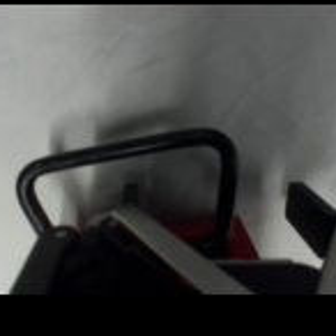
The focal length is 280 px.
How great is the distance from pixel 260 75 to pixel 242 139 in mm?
36

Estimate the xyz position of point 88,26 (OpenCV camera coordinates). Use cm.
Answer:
(-3.9, -7.1, 13.3)

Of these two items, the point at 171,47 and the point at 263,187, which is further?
the point at 263,187

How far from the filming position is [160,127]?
0.508 feet

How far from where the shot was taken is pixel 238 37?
0.138 m

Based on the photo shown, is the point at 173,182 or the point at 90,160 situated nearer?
the point at 90,160

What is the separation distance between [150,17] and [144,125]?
0.055m

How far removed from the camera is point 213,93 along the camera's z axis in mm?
149

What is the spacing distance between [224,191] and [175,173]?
0.119ft

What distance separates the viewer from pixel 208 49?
0.459 ft

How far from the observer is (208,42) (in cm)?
13.9

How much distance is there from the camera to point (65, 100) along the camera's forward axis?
0.147 metres

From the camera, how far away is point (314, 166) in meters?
0.168

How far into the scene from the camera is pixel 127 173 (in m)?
0.165

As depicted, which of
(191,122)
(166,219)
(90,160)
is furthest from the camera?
(166,219)

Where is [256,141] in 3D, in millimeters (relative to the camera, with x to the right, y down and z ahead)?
(50, -15, 160)

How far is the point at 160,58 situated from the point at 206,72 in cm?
2.5

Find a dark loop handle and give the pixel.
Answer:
(129, 173)
